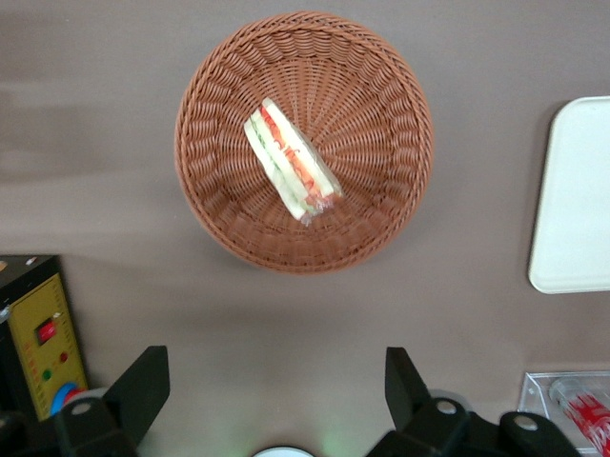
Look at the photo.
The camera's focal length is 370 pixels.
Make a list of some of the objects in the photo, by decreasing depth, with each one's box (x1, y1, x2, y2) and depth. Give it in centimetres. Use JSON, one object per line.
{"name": "white plastic tray", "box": [518, 371, 610, 457], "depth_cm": 59.8}
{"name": "red labeled bottle", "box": [549, 378, 610, 457], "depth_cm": 52.7}
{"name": "white plastic tray", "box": [529, 97, 610, 293], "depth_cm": 51.8}
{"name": "yellow and black device", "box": [0, 255, 88, 420], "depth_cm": 47.6}
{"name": "brown wicker basket", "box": [175, 11, 433, 273], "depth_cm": 44.1}
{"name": "wrapped sandwich", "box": [244, 98, 343, 225], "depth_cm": 36.5}

